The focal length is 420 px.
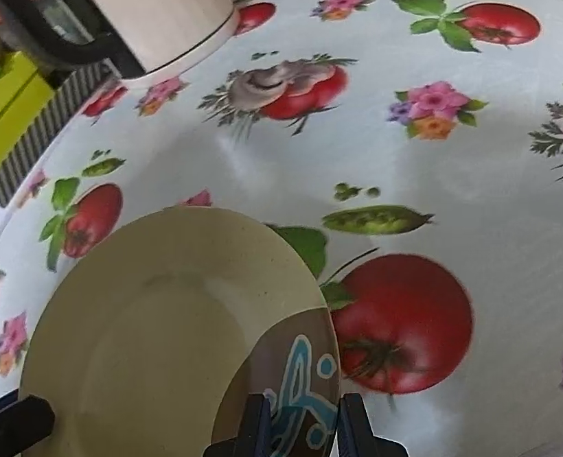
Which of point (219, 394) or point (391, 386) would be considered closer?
point (219, 394)

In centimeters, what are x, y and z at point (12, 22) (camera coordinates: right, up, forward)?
(-20.9, 17.2, 25.5)

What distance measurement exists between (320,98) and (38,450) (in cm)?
26.5

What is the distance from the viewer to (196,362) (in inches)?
5.79

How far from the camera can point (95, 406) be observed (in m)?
0.155

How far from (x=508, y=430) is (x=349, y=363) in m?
0.076

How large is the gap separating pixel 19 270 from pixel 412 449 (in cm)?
34.3

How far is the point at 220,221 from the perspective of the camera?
16.2cm

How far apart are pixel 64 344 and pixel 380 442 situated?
0.481 ft

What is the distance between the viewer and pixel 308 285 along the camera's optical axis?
134 mm

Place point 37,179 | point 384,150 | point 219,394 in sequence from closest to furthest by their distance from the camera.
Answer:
point 219,394 → point 384,150 → point 37,179

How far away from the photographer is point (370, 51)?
11.53 inches

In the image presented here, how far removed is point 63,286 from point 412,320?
162 millimetres

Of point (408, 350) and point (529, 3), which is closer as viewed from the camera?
point (408, 350)

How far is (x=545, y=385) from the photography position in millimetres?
140

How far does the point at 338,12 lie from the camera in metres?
0.343

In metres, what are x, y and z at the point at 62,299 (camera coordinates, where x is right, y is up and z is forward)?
(-0.103, -0.030, 0.178)

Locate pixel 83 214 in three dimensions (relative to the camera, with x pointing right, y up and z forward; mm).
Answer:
(-161, 16, 320)

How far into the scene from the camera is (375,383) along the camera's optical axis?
6.67 inches

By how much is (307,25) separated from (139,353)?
0.309m

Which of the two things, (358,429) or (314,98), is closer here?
(358,429)

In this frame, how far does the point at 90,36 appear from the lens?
1.104 feet

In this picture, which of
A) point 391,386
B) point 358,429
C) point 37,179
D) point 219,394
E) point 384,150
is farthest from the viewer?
point 37,179
